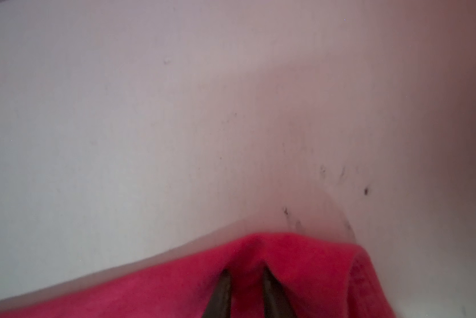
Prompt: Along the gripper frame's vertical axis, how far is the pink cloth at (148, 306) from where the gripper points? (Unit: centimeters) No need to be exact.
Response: down 2 cm

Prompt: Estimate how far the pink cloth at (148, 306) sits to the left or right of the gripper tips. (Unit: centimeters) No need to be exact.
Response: left 5 cm

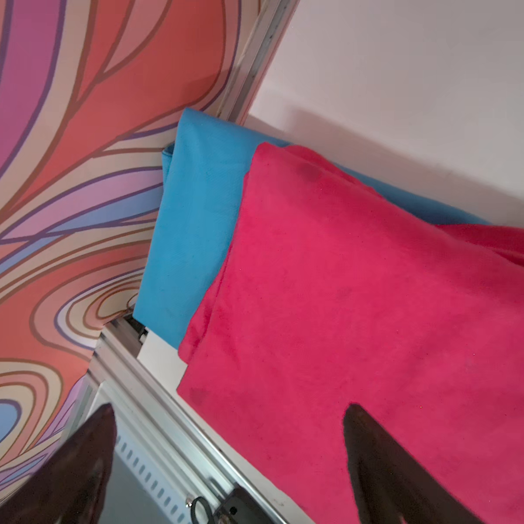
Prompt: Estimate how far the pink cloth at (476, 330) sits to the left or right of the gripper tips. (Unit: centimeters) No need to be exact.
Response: right 13 cm

